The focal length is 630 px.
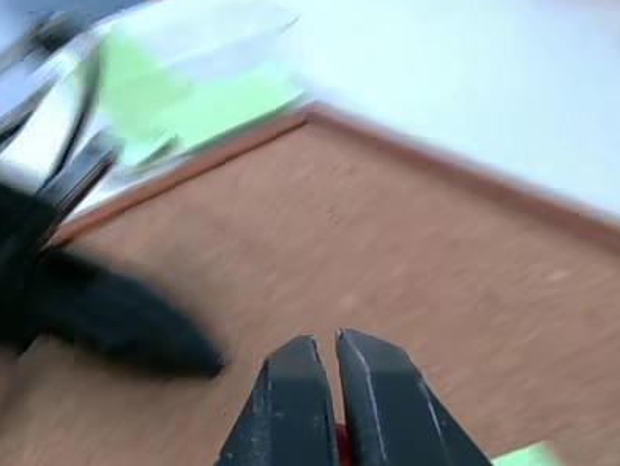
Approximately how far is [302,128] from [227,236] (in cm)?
10.9

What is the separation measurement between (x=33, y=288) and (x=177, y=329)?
0.169 ft

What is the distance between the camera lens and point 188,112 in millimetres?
414

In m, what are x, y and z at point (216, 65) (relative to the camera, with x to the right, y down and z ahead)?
(-0.059, -0.104, 0.398)

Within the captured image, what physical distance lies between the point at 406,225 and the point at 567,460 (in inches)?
4.92

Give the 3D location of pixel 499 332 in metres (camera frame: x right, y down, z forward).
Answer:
(0.063, 0.034, 0.210)

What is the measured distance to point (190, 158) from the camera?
1.176 ft

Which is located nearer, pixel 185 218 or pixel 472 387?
pixel 472 387

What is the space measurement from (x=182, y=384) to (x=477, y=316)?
4.14 inches

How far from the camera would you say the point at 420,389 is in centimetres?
7.7

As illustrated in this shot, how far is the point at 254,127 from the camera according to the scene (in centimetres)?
37.9

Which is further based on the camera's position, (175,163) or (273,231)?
(175,163)

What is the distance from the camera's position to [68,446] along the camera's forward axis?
196 mm

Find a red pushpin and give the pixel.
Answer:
[344, 463]

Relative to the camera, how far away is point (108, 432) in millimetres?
199

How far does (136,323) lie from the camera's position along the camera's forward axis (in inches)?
8.21

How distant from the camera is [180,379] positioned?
21.3 cm
